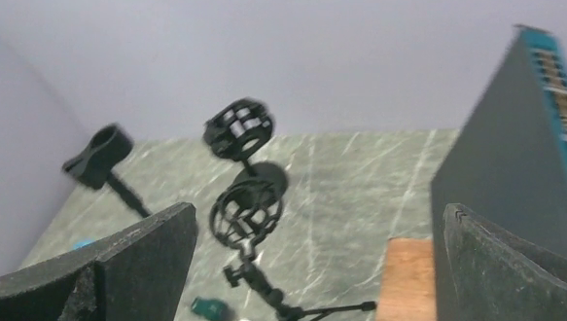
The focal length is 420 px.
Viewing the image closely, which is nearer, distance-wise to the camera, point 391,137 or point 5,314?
point 5,314

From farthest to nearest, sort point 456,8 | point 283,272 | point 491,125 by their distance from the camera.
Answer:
point 283,272, point 456,8, point 491,125

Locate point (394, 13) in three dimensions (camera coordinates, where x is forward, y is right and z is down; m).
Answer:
(0.629, 0.171, -0.226)

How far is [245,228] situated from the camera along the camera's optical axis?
52.3cm

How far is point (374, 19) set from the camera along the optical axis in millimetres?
647

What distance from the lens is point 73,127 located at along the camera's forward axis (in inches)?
41.65

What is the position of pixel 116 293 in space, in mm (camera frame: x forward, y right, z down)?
(101, -37, 30)

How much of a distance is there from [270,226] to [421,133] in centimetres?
40.5

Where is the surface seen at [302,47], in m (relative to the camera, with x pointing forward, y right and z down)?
(0.726, 0.035, -0.195)

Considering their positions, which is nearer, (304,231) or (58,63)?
(304,231)

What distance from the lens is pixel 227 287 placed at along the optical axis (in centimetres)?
69.5

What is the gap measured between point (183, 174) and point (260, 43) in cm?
33.5

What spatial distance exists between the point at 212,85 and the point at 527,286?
819mm

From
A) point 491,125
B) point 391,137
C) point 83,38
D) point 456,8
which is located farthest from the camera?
point 83,38

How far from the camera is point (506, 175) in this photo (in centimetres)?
40.5

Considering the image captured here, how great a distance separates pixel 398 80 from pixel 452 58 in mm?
100

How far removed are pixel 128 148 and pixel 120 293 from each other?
23.82 inches

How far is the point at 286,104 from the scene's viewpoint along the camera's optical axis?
2.751 feet

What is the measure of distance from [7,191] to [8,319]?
3.244 ft

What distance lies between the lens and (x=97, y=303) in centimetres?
9.3

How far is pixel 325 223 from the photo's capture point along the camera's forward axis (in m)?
0.71

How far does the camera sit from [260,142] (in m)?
0.64
